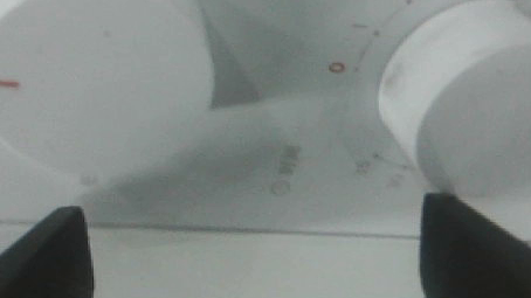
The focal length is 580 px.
Query: The distance from the gripper fingertips to the numbered dial is what?
Result: 0.055m
